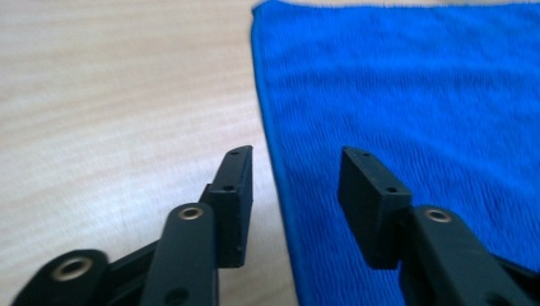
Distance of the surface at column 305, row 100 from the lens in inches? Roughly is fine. 6
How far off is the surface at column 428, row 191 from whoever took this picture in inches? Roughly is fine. 6
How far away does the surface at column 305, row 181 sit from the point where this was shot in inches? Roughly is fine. 5
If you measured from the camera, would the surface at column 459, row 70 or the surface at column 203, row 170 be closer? surface at column 203, row 170
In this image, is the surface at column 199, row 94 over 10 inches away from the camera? No
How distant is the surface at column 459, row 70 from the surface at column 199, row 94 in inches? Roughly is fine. 7
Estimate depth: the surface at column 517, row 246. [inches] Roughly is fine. 5
